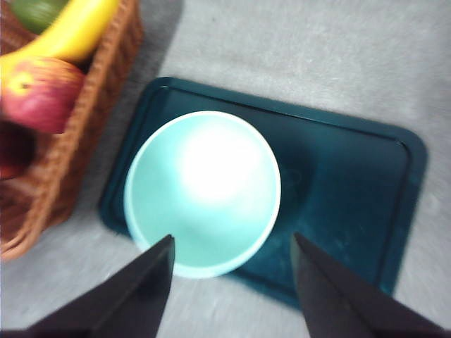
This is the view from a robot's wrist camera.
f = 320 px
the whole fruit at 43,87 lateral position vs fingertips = left: 16 cm
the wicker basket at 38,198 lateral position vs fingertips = left: 16 cm
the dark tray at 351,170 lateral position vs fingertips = right: 10 cm
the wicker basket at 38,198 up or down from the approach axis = down
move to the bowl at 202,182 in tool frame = left: 3 cm, down: 5 cm, forward: 17 cm
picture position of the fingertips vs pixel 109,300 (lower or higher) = higher
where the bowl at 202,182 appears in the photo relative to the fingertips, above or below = above
